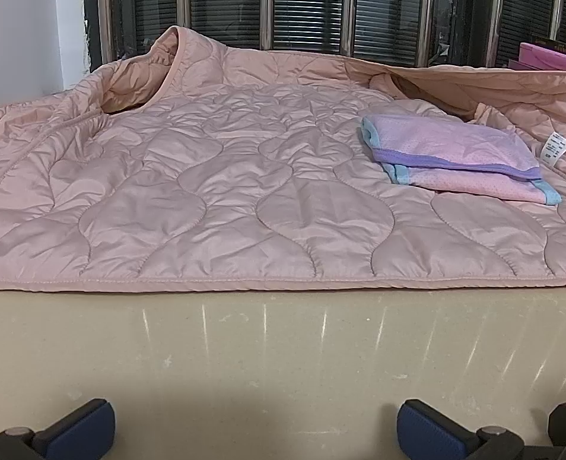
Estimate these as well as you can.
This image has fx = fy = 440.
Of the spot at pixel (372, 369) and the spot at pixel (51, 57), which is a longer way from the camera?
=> The spot at pixel (51, 57).
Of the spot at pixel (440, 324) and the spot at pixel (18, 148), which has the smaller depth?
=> The spot at pixel (440, 324).
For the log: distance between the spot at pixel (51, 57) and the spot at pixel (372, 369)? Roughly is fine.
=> 833 millimeters.
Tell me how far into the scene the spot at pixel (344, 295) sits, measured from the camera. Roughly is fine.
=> 223 millimeters.
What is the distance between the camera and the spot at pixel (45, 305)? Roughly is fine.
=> 206 millimeters.
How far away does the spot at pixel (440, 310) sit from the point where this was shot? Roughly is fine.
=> 215 millimeters.
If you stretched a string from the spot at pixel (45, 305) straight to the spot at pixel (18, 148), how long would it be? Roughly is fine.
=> 282 millimeters.
